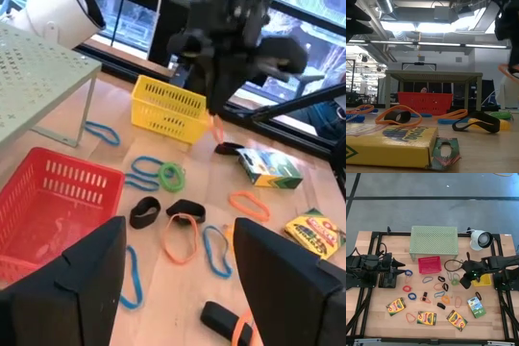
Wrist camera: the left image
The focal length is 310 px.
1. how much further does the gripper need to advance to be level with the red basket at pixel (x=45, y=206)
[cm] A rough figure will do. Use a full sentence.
The forward offset of the red basket at pixel (x=45, y=206) from the gripper's fingertips along the gripper's axis is 24 cm.
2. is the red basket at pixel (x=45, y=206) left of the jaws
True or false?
true
